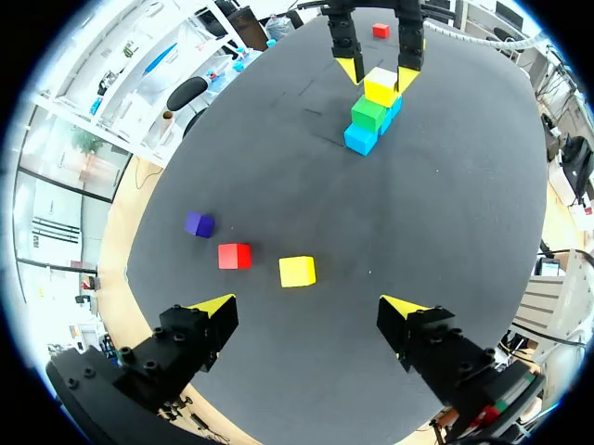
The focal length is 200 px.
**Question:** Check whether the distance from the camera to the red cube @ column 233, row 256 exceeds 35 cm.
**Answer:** no

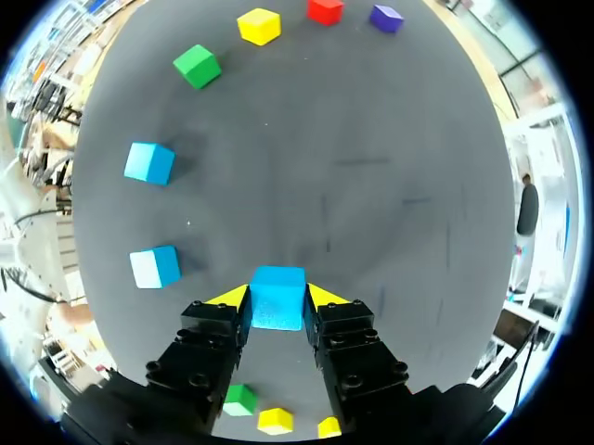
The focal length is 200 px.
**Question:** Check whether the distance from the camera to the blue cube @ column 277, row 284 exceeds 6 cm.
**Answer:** yes

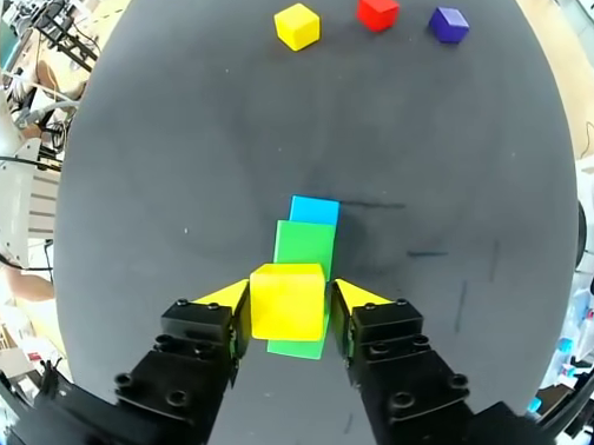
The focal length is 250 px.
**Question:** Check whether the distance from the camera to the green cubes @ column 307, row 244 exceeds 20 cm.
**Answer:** no

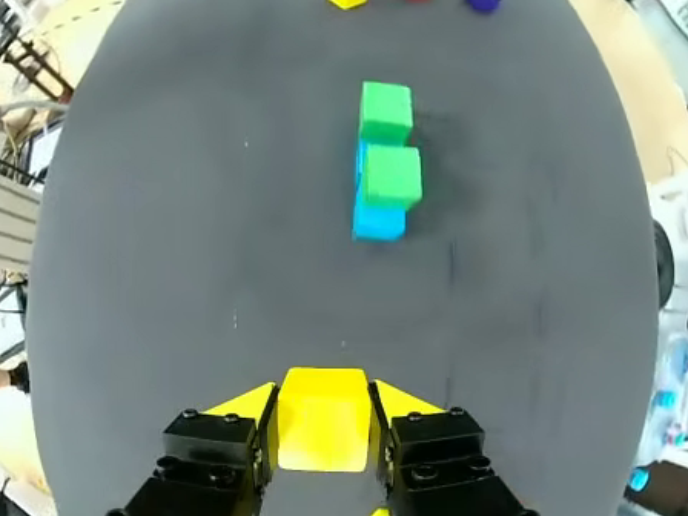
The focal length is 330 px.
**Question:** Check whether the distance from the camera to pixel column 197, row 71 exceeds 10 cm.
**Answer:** yes

